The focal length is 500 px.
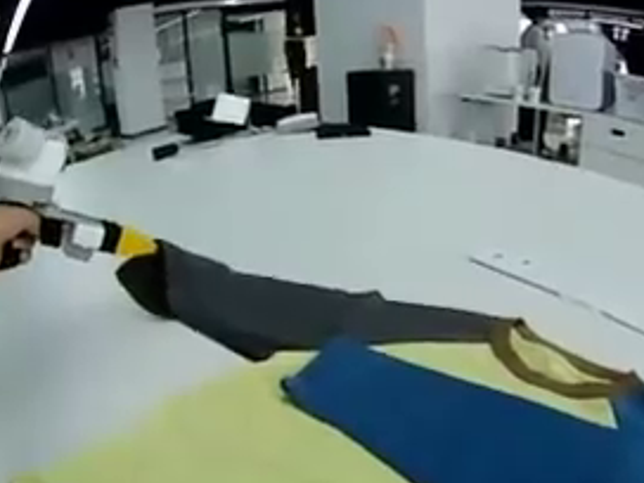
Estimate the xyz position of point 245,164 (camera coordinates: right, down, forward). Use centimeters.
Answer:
(-18.1, -18.5, 116.8)

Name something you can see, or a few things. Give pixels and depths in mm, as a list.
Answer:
- brownish-tan collar (559,368): 367 mm

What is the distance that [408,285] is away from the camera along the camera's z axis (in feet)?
1.728

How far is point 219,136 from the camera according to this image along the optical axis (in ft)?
5.274

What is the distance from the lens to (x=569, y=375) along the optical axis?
356mm

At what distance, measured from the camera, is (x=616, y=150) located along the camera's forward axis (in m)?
2.099

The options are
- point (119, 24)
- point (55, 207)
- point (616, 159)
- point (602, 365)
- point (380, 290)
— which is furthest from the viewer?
point (119, 24)

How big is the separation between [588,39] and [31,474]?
2660 millimetres

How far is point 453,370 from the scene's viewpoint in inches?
14.88

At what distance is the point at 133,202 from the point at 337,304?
0.651 m

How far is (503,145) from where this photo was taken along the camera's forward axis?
2.933 metres

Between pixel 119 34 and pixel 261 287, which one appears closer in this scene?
pixel 261 287

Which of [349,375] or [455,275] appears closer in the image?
[349,375]

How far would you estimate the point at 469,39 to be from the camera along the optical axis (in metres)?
3.003

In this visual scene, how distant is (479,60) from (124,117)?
13.786 feet

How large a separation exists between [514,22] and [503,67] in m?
0.967

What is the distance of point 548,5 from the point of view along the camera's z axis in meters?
5.241

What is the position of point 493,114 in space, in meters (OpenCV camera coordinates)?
(1.020, -0.819, 2.903)
